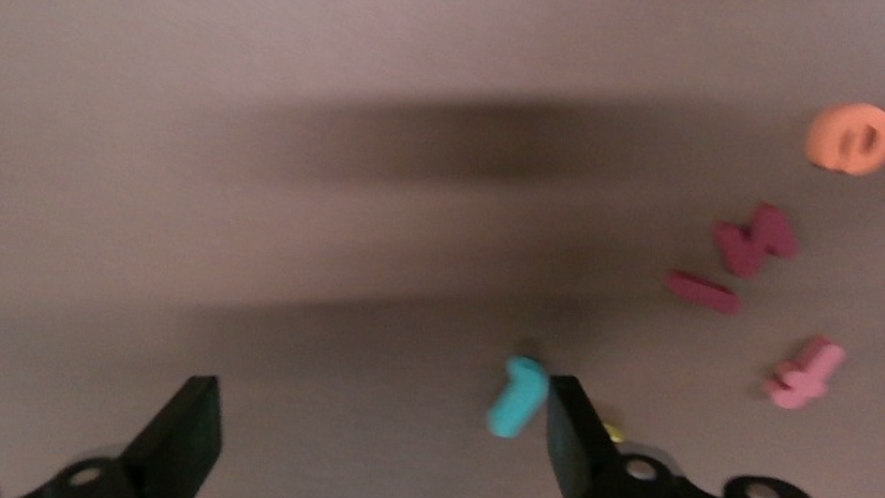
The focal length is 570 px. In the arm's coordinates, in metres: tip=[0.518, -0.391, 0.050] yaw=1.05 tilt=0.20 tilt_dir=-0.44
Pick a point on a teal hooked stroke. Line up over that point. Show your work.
Teal hooked stroke: pixel (517, 399)
Where the gripper would land: (391, 291)
Error right in the picture ≈ 0.050 m
Error up in the picture ≈ -0.046 m
Picture right, in the arm's axes = (cos(yaw), sin(yaw)) = (cos(1.05), sin(1.05)) = (0.498, 0.867)
Picture up, in the arm's axes = (-sin(yaw), cos(yaw)) = (-0.867, 0.498)
Move = error right × picture right + error up × picture up = 0.050 × (0.498, 0.867) + (-0.046) × (-0.867, 0.498) = (0.065, 0.020) m
New position = tip + move = (0.518, -0.391) + (0.065, 0.020) = (0.583, -0.371) m
Length of the move = √(0.065² + 0.020²) = 0.068 m
Already lined up (within 0.02 m)? 0.068 ≥ 0.02, so no
